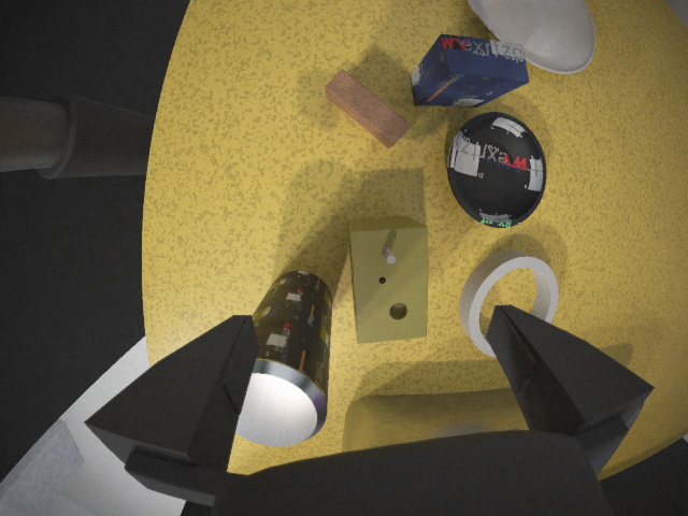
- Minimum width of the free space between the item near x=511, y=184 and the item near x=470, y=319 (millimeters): 26 mm
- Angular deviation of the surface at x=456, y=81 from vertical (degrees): 0°
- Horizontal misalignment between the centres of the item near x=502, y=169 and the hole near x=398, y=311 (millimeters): 126 mm
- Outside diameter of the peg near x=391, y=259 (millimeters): 5 mm
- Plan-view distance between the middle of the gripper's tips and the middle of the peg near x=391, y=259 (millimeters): 17 mm
